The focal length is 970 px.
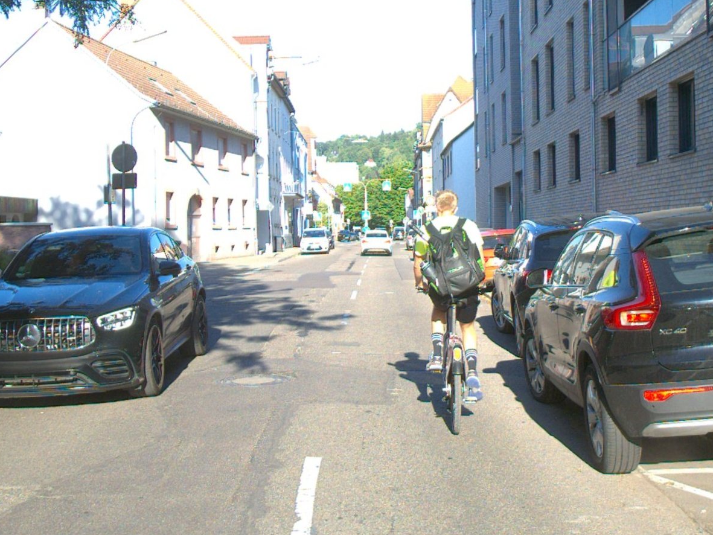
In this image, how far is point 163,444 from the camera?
23.6ft

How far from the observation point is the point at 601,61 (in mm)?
22528

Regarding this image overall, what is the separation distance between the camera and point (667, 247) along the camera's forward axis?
6.14 metres

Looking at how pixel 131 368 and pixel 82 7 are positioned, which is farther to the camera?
pixel 82 7

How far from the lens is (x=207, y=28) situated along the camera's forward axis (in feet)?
187

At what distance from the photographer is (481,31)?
153ft

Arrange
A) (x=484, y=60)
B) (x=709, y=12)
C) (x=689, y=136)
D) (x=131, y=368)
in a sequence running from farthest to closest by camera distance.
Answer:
1. (x=484, y=60)
2. (x=689, y=136)
3. (x=709, y=12)
4. (x=131, y=368)

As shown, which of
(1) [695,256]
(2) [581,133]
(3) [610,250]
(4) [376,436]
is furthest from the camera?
(2) [581,133]

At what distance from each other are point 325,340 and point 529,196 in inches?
820

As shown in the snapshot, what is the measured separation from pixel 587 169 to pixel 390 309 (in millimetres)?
8337

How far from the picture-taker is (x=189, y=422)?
8188 millimetres

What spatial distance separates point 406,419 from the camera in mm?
8209

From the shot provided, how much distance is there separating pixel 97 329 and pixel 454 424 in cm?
354

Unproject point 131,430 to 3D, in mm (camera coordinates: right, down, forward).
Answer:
(-1793, 1239, 7819)

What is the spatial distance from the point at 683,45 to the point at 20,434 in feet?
42.8

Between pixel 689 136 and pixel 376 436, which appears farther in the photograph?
pixel 689 136

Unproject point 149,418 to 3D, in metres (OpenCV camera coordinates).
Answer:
(-1.74, 1.21, 8.25)

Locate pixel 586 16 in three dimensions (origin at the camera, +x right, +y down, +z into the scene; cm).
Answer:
(574, -597, 2416)

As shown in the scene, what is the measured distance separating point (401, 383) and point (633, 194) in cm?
1156

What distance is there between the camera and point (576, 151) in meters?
26.4

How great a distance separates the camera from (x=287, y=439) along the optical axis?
23.8 ft

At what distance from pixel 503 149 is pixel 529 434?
33.2 m

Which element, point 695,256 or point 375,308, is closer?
point 695,256
